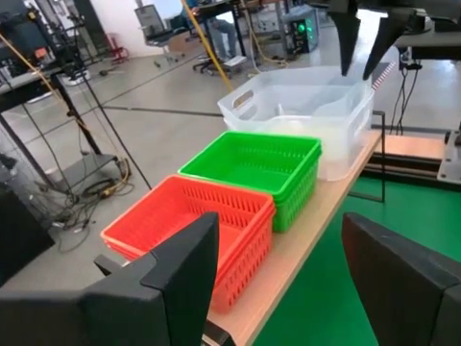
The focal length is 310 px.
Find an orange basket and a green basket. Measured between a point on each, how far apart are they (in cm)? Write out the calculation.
Orange basket: pixel (183, 197), depth ≈ 38.5 cm
Green basket: pixel (262, 162), depth ≈ 43.0 cm
Offset in the image plane ≈ 10.8 cm
Depth offset = 43.0 - 38.5 = 4.5 cm
Total distance = √(offset in the image plane² + depth offset²) = √(10.8² + 4.5²) = 11.7 cm
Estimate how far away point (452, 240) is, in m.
0.47
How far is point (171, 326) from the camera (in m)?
0.06
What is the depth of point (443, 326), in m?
0.06
